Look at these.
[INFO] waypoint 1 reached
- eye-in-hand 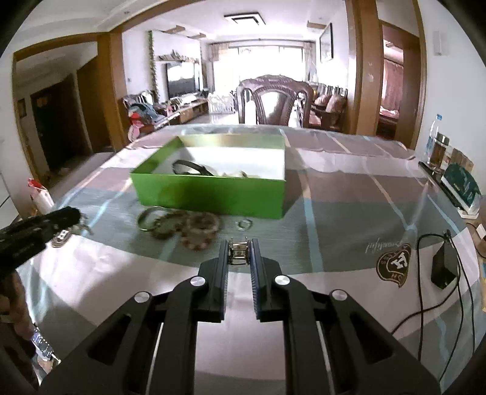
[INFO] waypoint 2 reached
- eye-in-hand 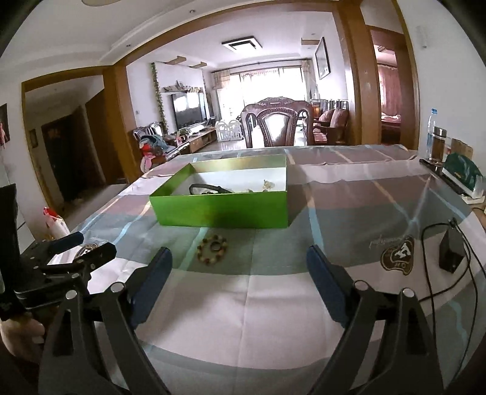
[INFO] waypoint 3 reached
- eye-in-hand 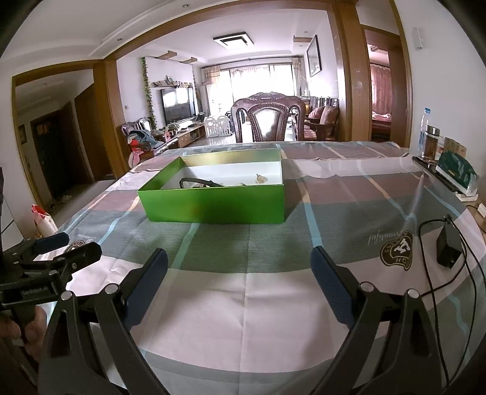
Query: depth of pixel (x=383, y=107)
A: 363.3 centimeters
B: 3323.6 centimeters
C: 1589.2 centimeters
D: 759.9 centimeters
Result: A
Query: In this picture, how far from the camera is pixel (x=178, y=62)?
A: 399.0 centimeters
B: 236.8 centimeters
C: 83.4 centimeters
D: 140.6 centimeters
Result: A
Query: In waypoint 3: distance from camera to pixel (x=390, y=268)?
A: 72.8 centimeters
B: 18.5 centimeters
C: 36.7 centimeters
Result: B
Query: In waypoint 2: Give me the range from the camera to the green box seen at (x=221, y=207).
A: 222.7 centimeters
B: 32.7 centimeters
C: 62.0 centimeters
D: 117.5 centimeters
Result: B
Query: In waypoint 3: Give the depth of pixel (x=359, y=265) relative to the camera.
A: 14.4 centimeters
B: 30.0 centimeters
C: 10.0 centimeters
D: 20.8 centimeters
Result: D
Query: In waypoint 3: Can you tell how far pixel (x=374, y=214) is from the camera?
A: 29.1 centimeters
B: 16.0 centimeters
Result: A
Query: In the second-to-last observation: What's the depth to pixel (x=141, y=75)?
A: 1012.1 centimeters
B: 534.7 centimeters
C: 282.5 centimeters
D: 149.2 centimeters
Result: C
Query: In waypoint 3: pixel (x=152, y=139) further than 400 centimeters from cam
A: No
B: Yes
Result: A
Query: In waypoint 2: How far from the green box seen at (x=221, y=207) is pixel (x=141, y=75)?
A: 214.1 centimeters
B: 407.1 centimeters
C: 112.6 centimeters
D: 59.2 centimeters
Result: B
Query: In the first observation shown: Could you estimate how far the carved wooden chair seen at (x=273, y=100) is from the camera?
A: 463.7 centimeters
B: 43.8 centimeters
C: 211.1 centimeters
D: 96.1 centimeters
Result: D
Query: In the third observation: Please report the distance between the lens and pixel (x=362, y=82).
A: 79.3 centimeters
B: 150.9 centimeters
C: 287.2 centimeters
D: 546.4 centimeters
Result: B
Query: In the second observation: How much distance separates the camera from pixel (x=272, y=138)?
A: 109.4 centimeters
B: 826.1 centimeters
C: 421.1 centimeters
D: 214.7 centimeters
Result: A
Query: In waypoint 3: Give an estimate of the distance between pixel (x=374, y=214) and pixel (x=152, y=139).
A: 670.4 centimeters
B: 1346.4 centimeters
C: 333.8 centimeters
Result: C
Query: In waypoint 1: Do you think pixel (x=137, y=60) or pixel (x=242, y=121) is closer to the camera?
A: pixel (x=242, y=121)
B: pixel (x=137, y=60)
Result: A
